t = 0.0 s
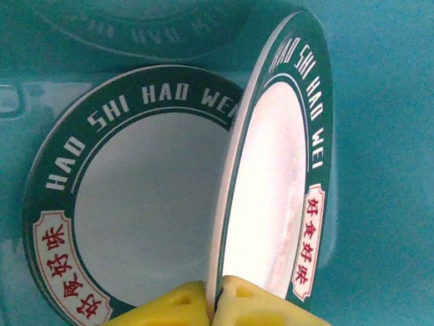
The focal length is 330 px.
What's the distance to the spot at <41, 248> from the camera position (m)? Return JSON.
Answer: {"answer_m": 0.170}
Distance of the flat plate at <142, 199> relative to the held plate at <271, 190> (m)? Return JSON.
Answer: {"answer_m": 0.081}
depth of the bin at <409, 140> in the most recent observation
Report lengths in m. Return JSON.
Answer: {"answer_m": 0.242}
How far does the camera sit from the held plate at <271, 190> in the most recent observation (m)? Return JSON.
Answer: {"answer_m": 0.172}
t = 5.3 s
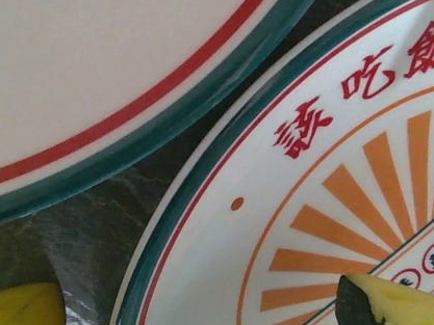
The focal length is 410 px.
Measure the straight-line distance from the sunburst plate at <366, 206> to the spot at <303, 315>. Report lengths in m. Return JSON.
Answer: {"answer_m": 0.034}
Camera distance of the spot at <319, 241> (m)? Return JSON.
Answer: {"answer_m": 0.102}
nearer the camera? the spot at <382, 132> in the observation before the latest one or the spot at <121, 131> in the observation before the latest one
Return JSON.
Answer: {"answer": "spot at <121, 131> in the observation before the latest one"}
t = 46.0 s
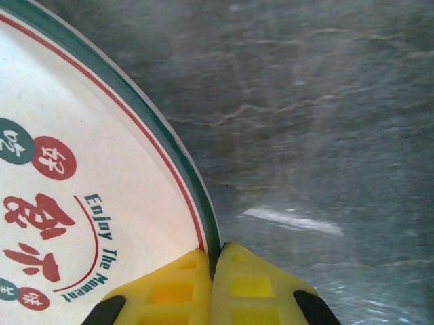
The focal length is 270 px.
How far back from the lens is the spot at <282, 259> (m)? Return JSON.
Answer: {"answer_m": 0.113}
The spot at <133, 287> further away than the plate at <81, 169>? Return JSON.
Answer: {"answer": false}
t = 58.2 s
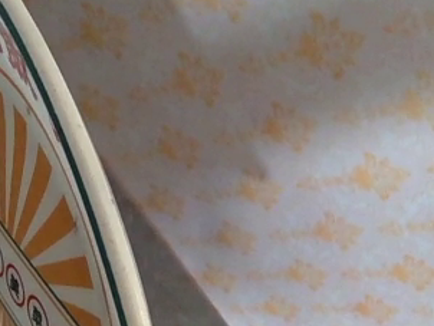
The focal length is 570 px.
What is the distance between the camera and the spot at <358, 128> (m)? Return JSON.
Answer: {"answer_m": 0.507}
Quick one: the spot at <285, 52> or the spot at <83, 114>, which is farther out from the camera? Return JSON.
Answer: {"answer": "spot at <83, 114>"}
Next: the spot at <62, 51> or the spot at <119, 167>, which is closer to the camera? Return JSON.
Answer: {"answer": "spot at <62, 51>"}
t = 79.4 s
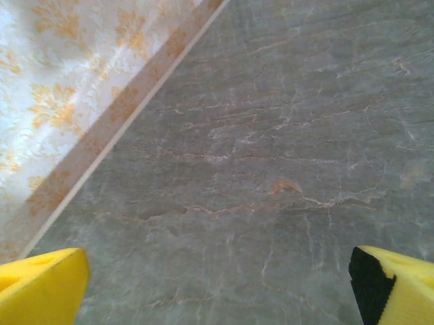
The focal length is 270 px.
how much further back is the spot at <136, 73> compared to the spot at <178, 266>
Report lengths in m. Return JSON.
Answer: {"answer_m": 0.202}
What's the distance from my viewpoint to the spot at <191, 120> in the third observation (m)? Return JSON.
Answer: {"answer_m": 0.087}
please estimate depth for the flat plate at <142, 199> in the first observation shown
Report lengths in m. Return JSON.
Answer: {"answer_m": 0.202}
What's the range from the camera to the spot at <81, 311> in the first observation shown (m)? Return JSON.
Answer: {"answer_m": 0.184}
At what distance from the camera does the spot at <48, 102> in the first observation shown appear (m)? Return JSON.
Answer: {"answer_m": 0.179}
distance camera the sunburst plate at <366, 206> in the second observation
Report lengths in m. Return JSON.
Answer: {"answer_m": 0.103}
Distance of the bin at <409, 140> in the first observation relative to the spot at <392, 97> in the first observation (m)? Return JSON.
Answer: {"answer_m": 0.034}
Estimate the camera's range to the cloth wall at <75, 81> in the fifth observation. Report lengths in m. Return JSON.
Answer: {"answer_m": 0.297}
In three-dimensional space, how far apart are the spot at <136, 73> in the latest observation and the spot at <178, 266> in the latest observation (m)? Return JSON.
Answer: {"answer_m": 0.288}
